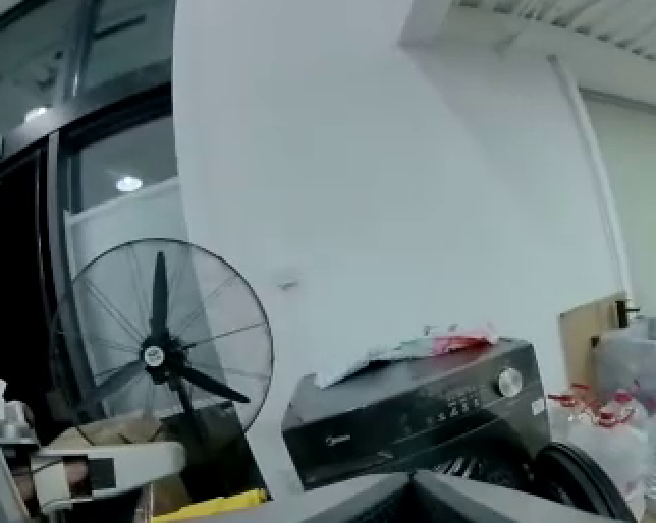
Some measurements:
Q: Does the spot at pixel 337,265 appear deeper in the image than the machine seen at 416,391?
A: yes
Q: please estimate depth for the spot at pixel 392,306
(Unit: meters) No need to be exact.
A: 1.30 meters
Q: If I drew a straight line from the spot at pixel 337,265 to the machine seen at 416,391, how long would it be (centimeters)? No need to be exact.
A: 83 centimeters
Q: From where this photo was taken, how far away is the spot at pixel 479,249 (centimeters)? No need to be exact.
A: 136 centimeters
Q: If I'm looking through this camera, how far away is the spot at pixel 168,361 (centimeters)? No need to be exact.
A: 96 centimeters
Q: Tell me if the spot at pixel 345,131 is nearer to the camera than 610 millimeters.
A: no
